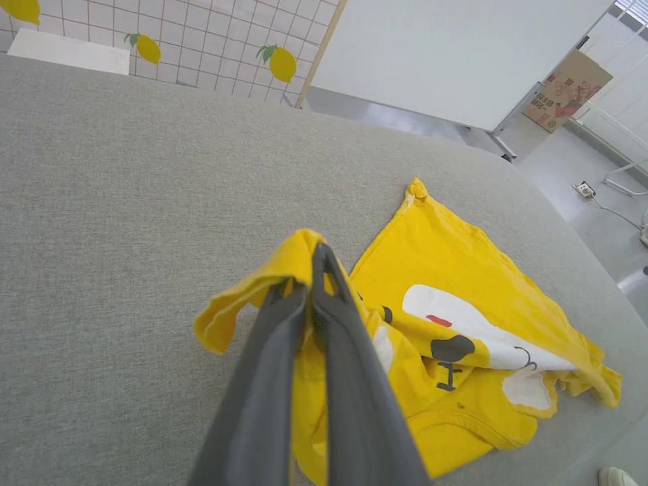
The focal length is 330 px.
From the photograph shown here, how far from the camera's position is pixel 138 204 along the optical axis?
0.241 m

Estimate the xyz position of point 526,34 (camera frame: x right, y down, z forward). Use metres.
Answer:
(0.774, -0.799, 1.265)

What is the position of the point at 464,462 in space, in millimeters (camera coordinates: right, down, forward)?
(103, 162, 250)

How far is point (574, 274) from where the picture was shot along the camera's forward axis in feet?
1.686

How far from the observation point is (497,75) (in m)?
1.397

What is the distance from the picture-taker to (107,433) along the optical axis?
0.164 meters

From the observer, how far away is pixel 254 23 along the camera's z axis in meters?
0.760

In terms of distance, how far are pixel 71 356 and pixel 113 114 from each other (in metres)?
0.226

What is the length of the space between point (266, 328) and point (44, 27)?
0.931m

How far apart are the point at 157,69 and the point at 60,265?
2.536 feet

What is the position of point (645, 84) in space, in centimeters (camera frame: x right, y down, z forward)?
(255.1, -126.0, 263.4)

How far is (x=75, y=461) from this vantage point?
0.153 m

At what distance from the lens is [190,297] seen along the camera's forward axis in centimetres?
22.0

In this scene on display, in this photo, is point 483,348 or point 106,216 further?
point 483,348

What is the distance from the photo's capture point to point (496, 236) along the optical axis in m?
0.458

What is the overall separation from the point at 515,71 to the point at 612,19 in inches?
84.24

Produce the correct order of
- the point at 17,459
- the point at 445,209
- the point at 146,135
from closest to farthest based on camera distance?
the point at 17,459, the point at 146,135, the point at 445,209

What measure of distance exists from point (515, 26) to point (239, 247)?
1.472 m

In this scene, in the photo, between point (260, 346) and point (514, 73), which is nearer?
point (260, 346)

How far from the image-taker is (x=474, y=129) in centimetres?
167.1

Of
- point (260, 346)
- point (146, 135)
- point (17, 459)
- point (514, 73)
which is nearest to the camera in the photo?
point (260, 346)

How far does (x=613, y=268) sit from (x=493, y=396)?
6.065 feet

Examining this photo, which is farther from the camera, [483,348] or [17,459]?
[483,348]
